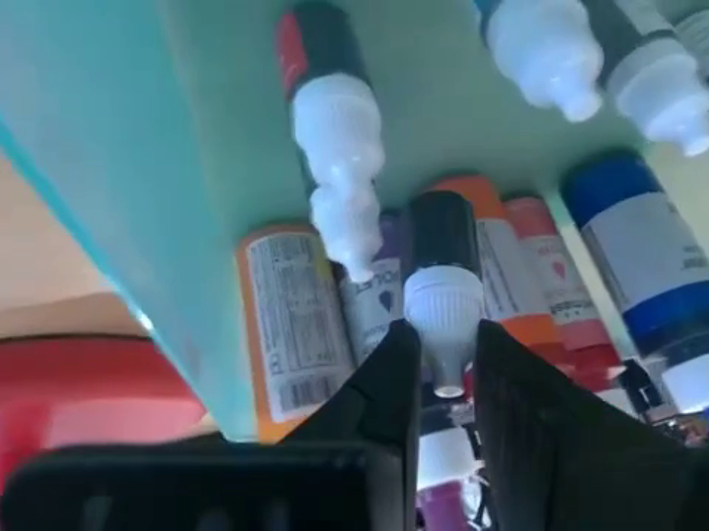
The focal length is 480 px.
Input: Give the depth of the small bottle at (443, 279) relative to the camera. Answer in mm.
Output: ~103 mm
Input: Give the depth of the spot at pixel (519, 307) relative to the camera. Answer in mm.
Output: ~144 mm
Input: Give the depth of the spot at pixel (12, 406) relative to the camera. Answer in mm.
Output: ~202 mm
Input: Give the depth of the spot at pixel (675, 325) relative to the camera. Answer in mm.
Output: ~144 mm
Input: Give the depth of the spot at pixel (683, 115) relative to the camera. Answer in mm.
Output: ~92 mm
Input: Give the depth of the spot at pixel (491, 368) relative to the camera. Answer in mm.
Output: ~79 mm
